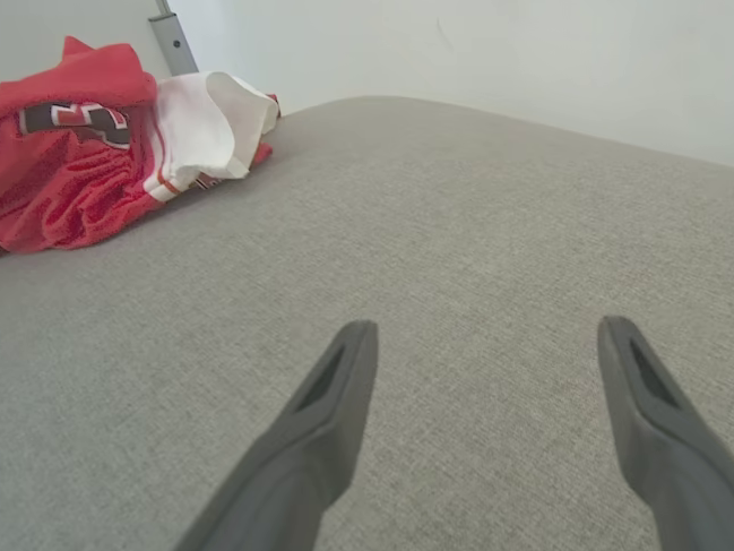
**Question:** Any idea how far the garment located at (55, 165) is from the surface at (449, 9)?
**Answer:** ~44.9 cm

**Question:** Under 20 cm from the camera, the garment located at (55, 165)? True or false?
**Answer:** false

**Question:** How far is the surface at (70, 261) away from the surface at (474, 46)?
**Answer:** ~47.4 cm

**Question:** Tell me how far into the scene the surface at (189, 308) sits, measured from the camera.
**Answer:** ~30.3 cm

